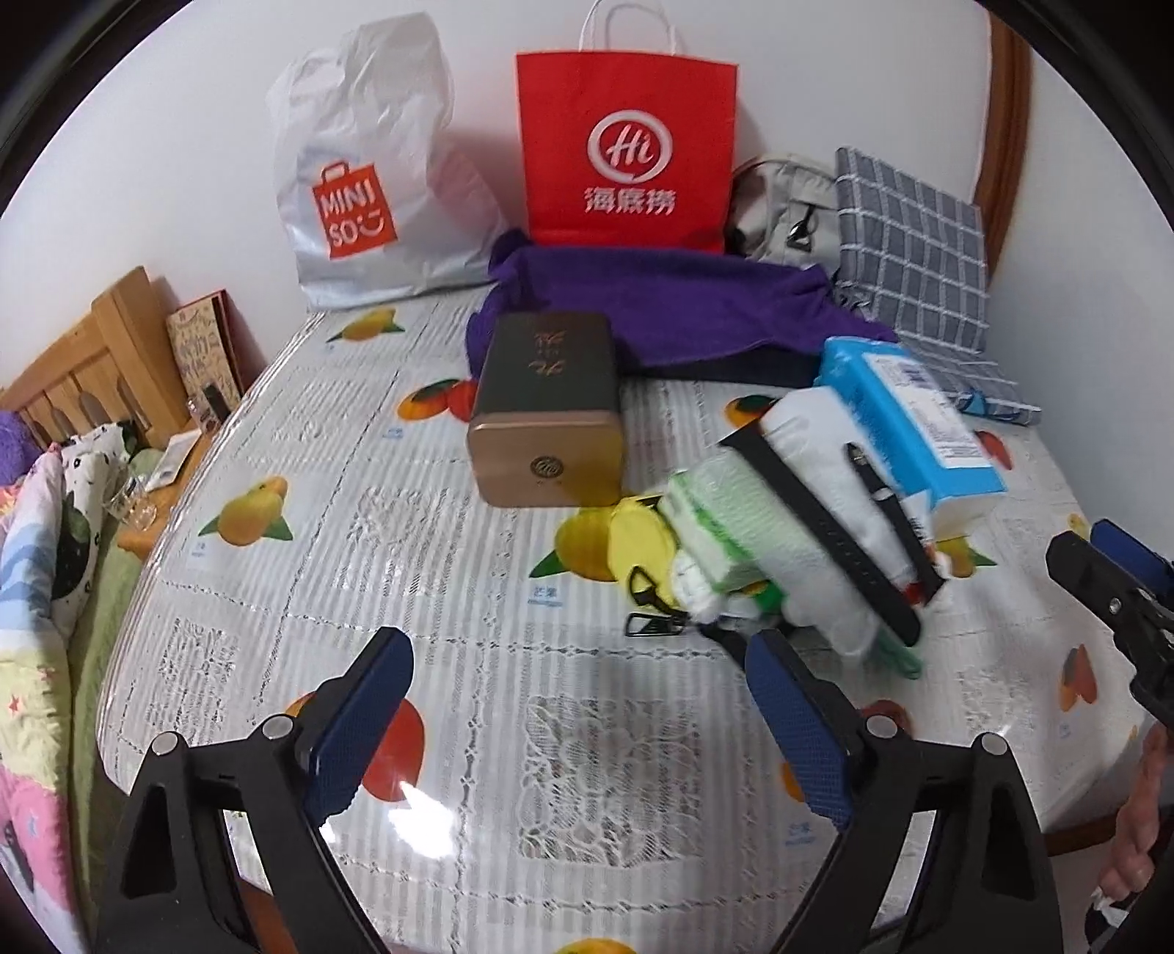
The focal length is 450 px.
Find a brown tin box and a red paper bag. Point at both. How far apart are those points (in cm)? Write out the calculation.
Brown tin box: at (544, 428), depth ≈ 21.7 cm
Red paper bag: at (625, 137), depth ≈ 34.6 cm
Difference across the image ≈ 35.0 cm
Depth difference = 34.6 − 21.7 = 12.9 cm
Total distance = √(difference across the image² + depth difference²) = √(35.0² + 12.9²) = 37.3 cm
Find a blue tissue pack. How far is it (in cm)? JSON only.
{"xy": [923, 439], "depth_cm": 22.1}
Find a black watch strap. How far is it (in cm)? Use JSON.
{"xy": [878, 591], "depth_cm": 16.9}
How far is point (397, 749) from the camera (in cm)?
17.4
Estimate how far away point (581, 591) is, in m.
0.23
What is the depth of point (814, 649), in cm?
20.3
